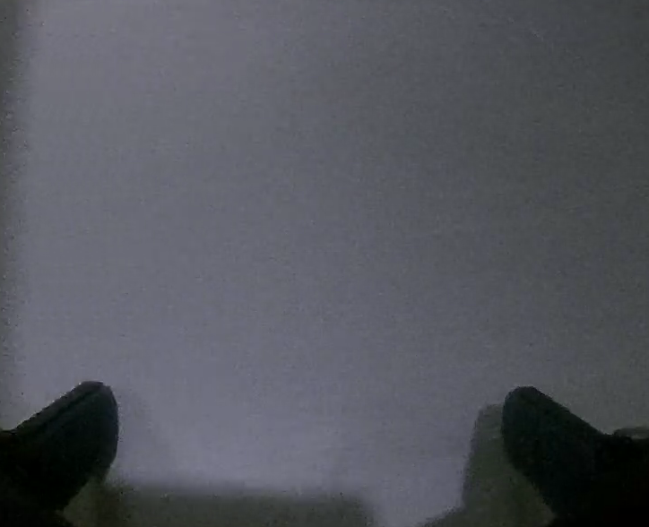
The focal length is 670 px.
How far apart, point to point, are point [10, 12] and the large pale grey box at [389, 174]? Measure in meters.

0.132 meters.

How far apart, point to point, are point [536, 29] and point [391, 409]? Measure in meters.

0.138 meters.

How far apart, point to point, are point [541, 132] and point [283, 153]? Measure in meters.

0.076 meters.

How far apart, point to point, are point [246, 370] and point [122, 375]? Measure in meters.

0.028 meters.

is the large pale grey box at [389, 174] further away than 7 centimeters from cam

Yep.

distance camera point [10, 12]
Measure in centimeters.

18.7 centimeters.

